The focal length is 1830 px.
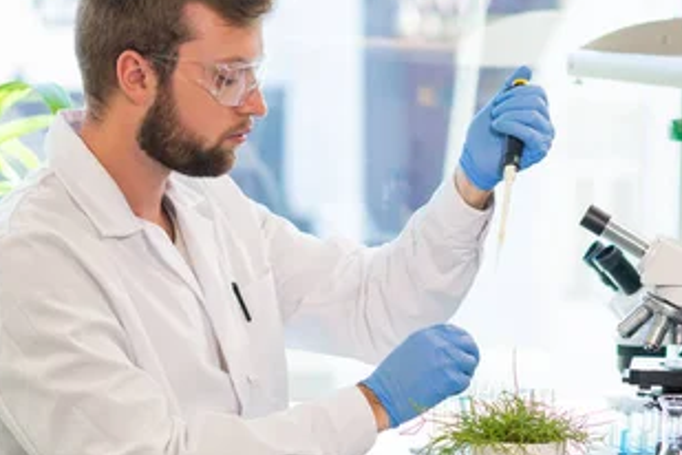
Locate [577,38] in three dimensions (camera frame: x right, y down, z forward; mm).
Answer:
(462, -369, 3567)

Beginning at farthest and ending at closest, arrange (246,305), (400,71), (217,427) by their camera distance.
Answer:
(400,71) → (246,305) → (217,427)

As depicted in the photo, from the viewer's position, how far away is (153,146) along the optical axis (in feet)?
7.29

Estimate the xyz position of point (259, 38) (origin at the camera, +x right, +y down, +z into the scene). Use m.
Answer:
(-0.10, -0.23, 2.24)

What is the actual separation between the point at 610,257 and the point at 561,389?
126 cm

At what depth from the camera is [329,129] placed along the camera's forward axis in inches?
137

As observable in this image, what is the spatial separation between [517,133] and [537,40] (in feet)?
4.08

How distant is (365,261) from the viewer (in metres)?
2.56

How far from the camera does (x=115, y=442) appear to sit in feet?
6.48

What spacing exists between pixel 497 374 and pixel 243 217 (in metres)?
1.12

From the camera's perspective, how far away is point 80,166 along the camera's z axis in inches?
86.4

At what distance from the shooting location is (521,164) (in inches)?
94.1

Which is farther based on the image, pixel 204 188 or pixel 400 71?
pixel 400 71

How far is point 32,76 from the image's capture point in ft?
11.0

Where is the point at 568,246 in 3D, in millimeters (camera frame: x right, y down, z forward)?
(445, 37, 3572)

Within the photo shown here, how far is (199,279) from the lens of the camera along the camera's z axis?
230cm

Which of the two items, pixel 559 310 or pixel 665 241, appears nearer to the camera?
pixel 665 241

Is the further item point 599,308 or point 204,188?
point 599,308

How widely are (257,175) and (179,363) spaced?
129cm

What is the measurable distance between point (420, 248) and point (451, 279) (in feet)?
0.19

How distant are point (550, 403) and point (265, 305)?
0.41 meters

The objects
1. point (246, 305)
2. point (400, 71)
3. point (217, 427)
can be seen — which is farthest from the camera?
point (400, 71)

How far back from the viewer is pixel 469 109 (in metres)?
3.52
